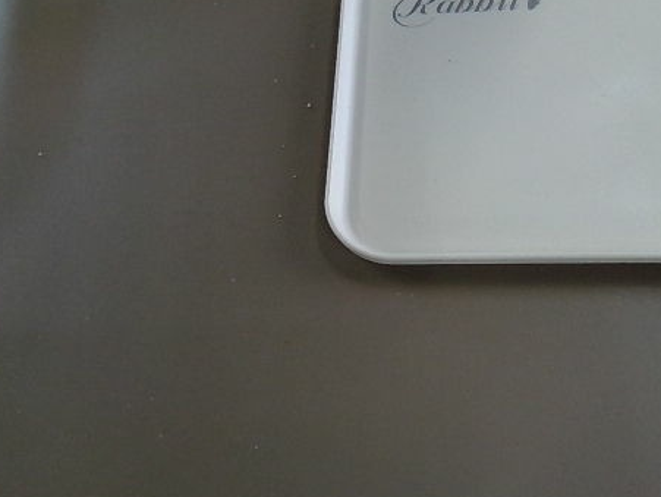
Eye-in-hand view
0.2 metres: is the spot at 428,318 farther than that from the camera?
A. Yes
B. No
A.

